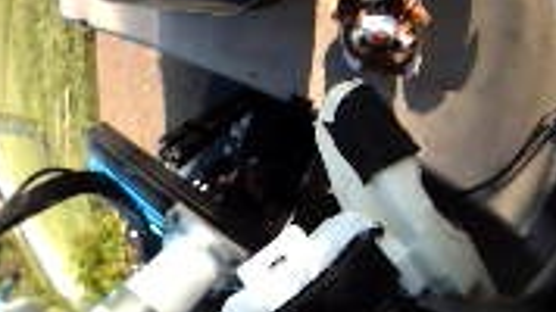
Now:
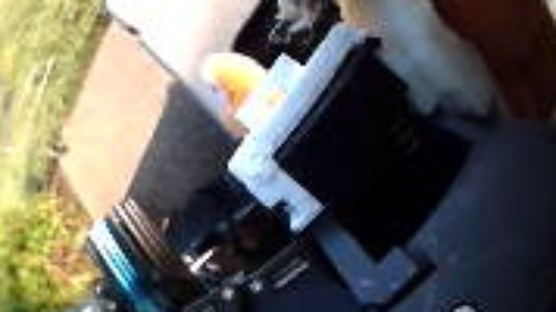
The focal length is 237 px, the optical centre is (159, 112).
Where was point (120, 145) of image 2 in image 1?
[145, 133]
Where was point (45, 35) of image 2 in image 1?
[54, 73]
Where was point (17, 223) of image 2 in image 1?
[88, 241]
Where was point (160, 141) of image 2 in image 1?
[172, 112]
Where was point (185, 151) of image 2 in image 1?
[195, 110]
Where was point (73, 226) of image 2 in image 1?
hidden
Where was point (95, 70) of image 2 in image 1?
[101, 80]
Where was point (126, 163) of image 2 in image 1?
[157, 147]
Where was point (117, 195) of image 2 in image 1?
hidden
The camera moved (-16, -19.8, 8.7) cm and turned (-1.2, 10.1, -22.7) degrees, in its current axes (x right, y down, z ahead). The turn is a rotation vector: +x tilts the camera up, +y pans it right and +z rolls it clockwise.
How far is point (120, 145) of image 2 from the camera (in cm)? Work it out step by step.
Match in image 1: (145, 133)
Lens distortion: small
Without the rotation = (145, 133) rotated by (1.2, -10.1, 22.7) degrees = (97, 113)
Shift in y = 113 - 145 = -32 px
Pixels from centre = 113 - 112 = 1 px
Depth = (focal length * move down - pixels from centre * move ahead) / shift = (237 * (-19.8) - 1 * 8.7) / (-32) = (-4692.6 - 8.7) / (-32) = -4701.3 / (-32) = 146.9 cm
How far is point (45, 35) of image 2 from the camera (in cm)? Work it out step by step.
Match in image 1: (54, 73)
Lens distortion: too large to triangulate
Depth by eye ≈ 202.2 cm
